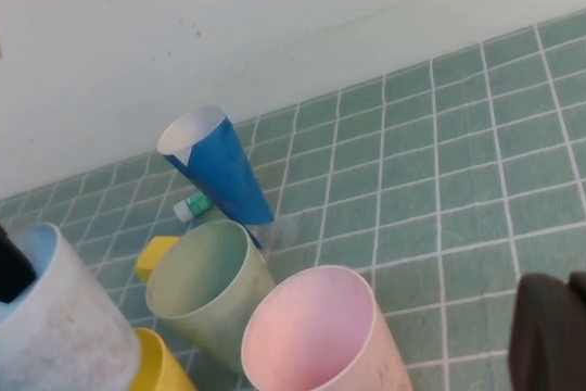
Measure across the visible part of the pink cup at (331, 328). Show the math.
Actual size: about 7.9 cm
Edge pixels: (245, 328), (387, 328)
Apparent size = 387 - 245 = 142 px
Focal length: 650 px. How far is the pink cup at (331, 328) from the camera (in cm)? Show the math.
Depth = focal length * actual size / apparent size = 650 * 7.9 / 142 = 36.2 cm
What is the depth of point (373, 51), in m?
0.667
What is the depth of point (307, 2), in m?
0.642
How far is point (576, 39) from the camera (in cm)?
57.8
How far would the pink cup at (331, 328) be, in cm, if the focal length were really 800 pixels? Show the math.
Depth = focal length * actual size / apparent size = 800 * 7.9 / 142 = 44.5 cm
